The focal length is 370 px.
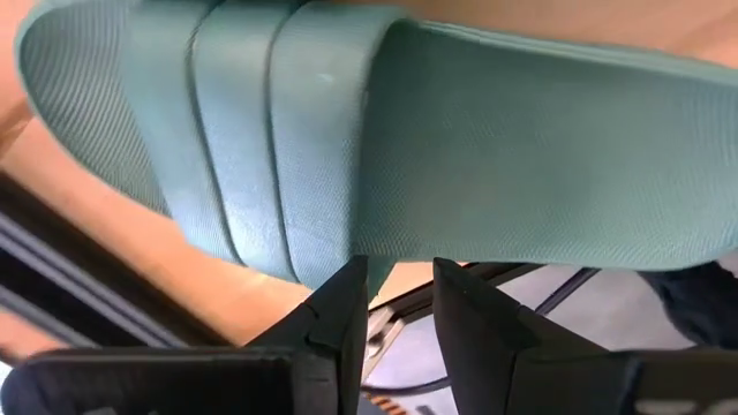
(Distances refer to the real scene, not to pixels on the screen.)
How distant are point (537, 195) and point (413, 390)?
0.178 meters

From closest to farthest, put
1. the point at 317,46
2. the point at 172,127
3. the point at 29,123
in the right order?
the point at 317,46 < the point at 172,127 < the point at 29,123

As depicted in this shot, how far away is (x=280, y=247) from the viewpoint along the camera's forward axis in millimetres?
136

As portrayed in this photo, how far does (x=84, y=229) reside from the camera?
0.695 feet

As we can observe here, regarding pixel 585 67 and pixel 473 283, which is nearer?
pixel 473 283

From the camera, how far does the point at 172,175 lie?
0.136 m

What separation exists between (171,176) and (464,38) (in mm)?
114

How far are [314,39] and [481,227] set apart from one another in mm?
98

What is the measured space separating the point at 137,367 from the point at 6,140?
0.226 m

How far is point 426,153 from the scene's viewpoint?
0.476ft

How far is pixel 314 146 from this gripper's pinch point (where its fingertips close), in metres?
0.048

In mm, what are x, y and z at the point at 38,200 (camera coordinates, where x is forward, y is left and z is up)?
(200, 181, 6)

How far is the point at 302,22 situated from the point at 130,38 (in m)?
0.058

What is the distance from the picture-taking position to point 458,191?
0.152 m

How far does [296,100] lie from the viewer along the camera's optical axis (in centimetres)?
10.8

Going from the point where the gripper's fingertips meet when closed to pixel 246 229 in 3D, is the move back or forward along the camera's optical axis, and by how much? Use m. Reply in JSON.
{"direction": "forward", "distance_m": 0.028}

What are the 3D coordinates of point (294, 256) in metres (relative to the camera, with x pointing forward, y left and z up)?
(0.136, 0.028, -0.016)

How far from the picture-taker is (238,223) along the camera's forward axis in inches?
5.38

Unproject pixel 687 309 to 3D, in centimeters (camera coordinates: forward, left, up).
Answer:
(19.5, -16.7, -5.2)

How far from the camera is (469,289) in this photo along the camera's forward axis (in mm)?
81

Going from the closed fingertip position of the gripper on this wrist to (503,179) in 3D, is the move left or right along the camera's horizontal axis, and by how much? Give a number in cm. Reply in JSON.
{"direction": "right", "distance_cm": 4.3}

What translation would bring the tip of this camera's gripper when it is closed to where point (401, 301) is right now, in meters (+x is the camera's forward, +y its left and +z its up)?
(0.104, -0.007, -0.032)

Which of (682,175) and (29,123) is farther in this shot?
(29,123)

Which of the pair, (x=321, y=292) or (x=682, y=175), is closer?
(x=321, y=292)

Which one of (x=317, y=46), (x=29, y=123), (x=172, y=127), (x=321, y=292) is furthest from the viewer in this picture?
(x=29, y=123)

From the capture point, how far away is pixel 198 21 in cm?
11.1

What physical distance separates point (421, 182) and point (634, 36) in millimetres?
91
